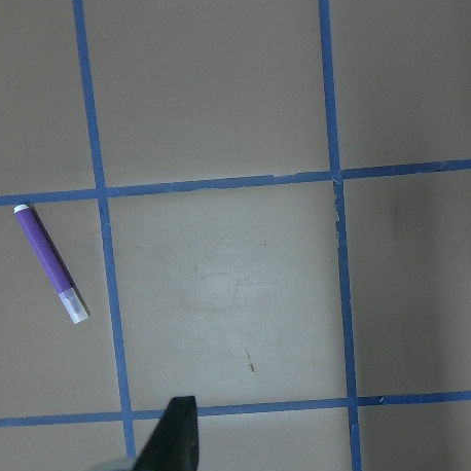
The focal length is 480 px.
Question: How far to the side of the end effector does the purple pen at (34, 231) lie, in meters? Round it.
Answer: Left by 0.29 m.

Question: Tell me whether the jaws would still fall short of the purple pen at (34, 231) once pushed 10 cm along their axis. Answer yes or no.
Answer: Yes.

